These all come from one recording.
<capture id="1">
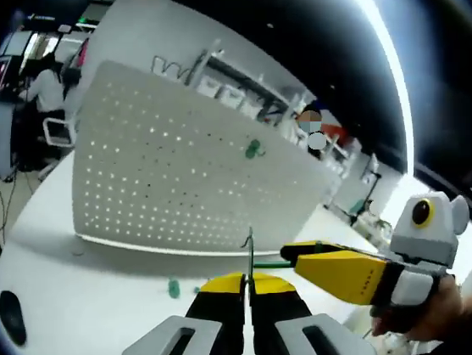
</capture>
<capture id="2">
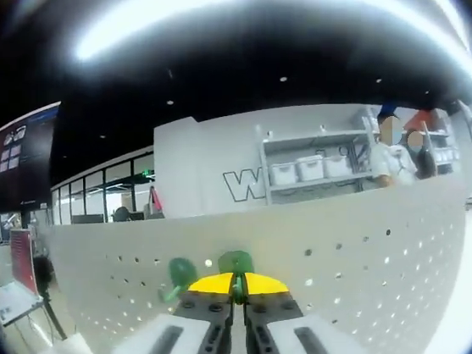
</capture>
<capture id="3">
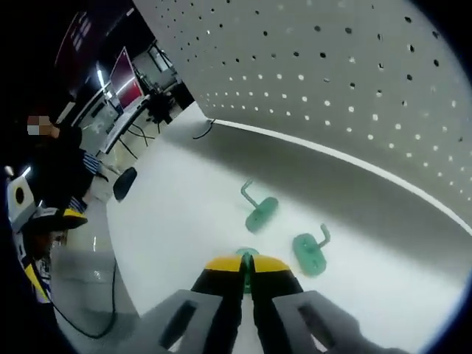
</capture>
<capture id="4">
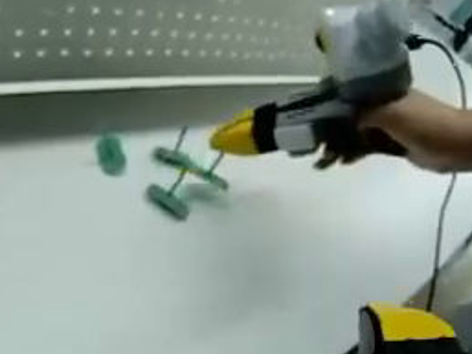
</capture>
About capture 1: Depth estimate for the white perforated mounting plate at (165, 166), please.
Approximately 0.32m.
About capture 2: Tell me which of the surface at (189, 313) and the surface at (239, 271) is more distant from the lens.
The surface at (239, 271).
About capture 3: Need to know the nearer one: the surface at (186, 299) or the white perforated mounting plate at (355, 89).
The surface at (186, 299) is closer.
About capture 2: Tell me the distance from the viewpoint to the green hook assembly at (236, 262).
Somewhere near 0.12m.
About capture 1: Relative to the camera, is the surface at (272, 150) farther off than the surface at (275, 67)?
No.
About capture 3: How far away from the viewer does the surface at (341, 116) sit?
Roughly 0.13m from the viewpoint.
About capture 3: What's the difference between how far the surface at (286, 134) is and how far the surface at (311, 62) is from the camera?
Just about 0.11m.
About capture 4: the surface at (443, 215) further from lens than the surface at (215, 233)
Yes.
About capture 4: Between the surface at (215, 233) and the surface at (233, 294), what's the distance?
roughly 0.06m
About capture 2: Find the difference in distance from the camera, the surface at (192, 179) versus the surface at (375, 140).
I'd say 0.79m.
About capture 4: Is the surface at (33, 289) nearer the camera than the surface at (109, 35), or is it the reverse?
That would be the surface at (33, 289).
